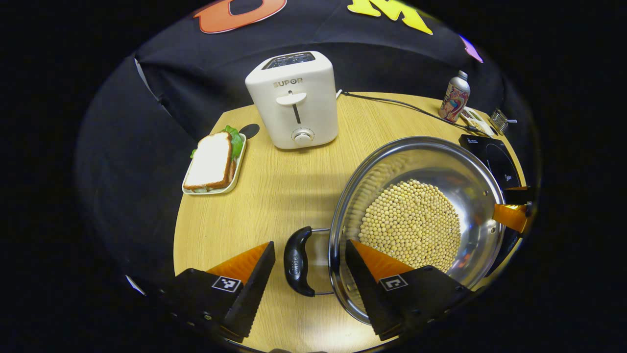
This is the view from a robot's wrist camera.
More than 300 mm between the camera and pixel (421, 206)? No.
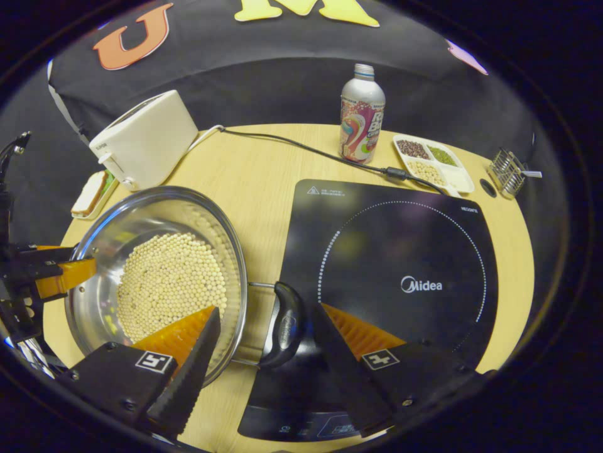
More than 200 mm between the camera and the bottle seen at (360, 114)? Yes.
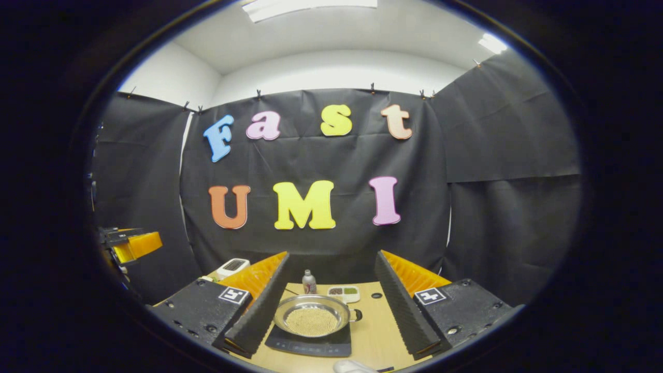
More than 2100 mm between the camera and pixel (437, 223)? No.
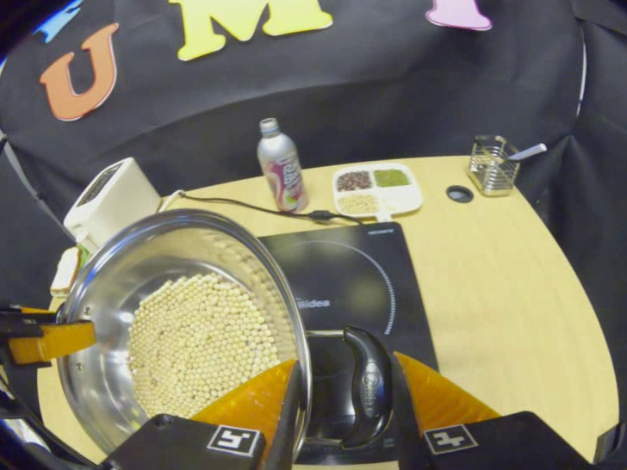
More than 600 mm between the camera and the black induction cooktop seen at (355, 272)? No.
